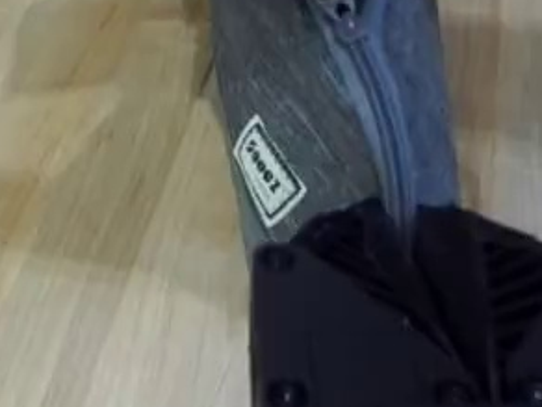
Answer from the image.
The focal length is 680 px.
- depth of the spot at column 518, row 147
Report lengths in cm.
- 29 centimetres
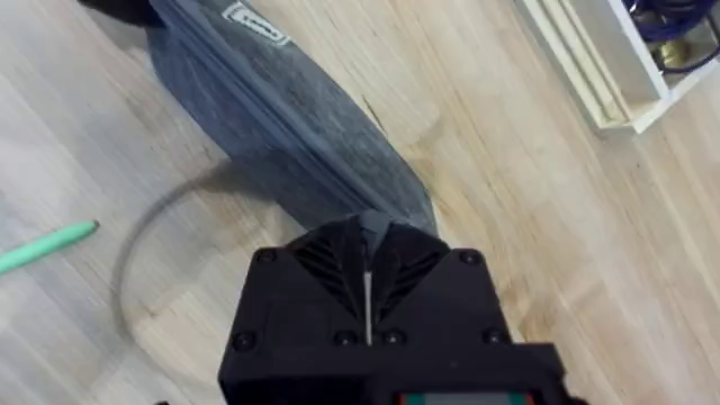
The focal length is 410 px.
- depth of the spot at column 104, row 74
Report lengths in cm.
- 26 centimetres
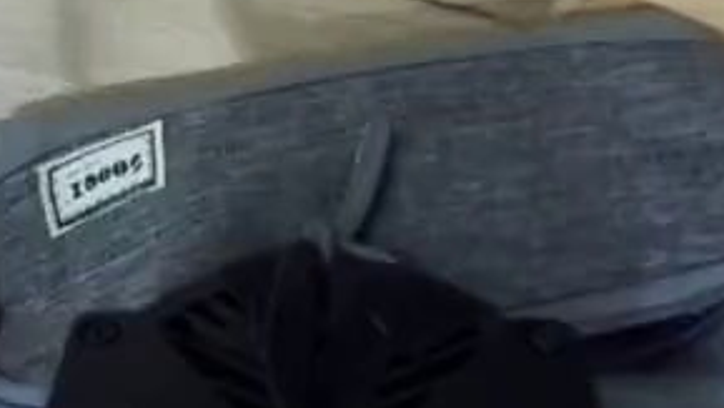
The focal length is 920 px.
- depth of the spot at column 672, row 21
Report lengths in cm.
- 25 centimetres
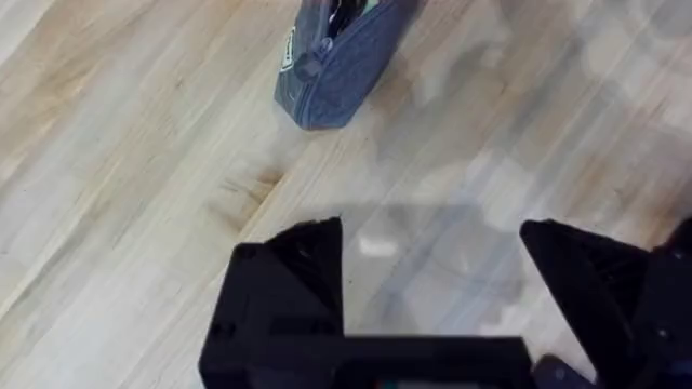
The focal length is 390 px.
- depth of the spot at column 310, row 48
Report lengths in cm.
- 30 centimetres
